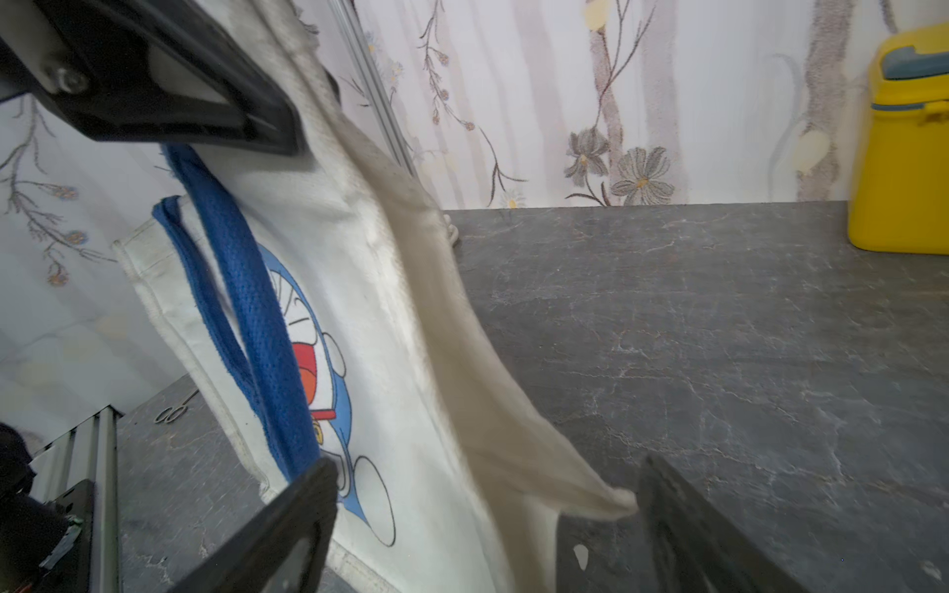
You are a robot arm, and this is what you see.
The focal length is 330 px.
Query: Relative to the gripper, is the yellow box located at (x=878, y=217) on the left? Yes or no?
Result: No
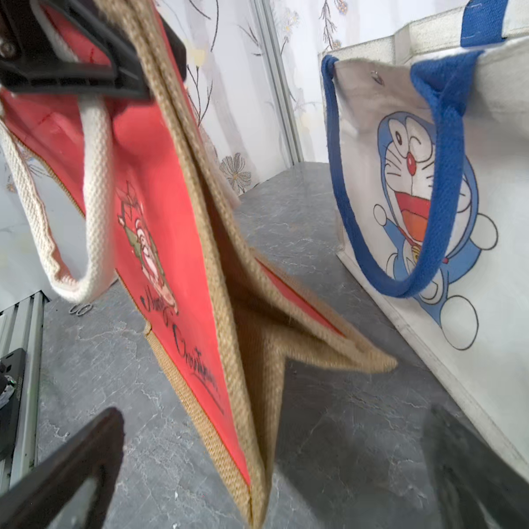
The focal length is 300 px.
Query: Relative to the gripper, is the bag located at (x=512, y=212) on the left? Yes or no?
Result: No
